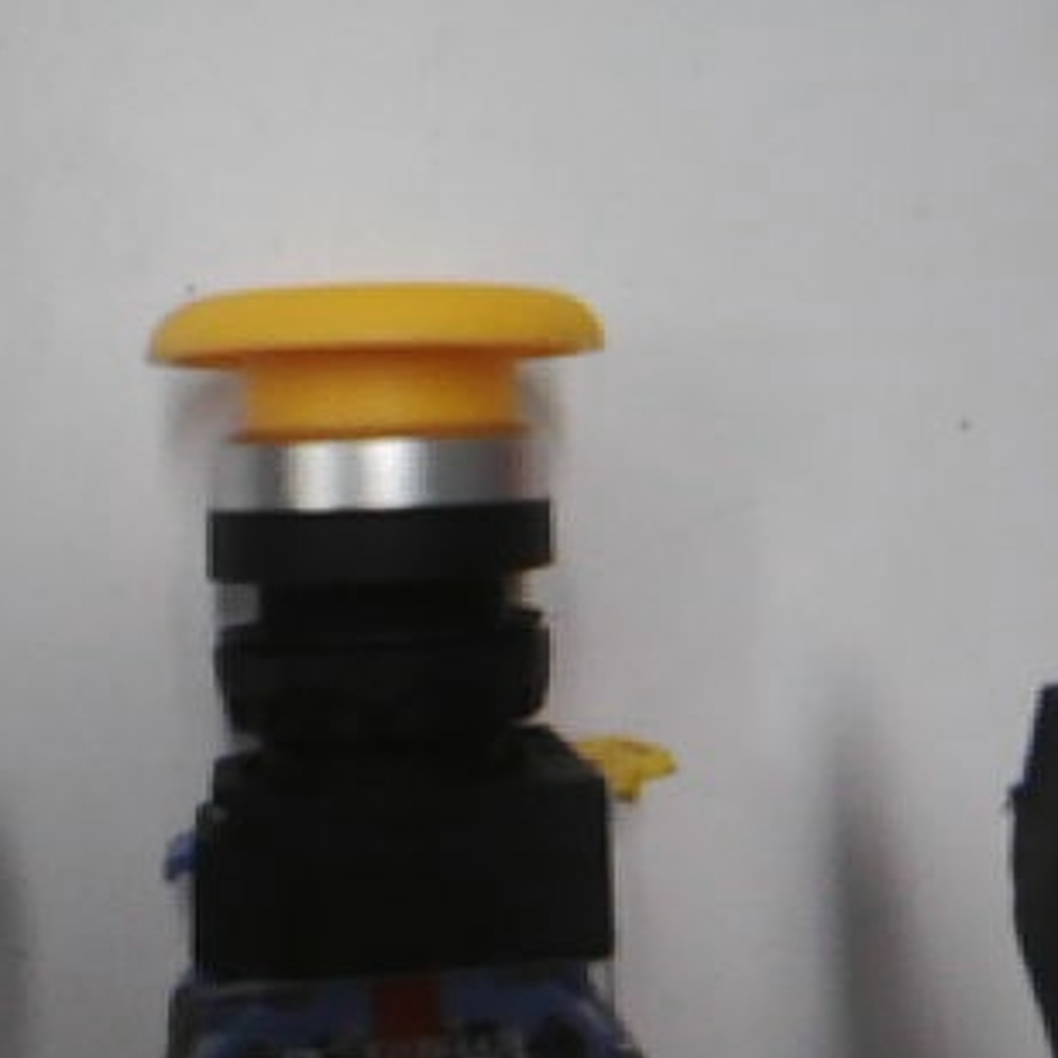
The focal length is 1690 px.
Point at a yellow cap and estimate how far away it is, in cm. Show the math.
Pixel: (345, 362)
Edges: (204, 367), (582, 353)
Size in pixels = √((582 − 204)² + (367 − 353)²) = 378 px
Real size ≈ 3.1 cm
Depth = focal length × real size ÷ size in pixels = 1690 × 3.1 ÷ 378 = 13.9 cm
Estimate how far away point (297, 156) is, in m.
0.163
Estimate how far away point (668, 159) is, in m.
0.169
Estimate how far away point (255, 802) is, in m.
0.128
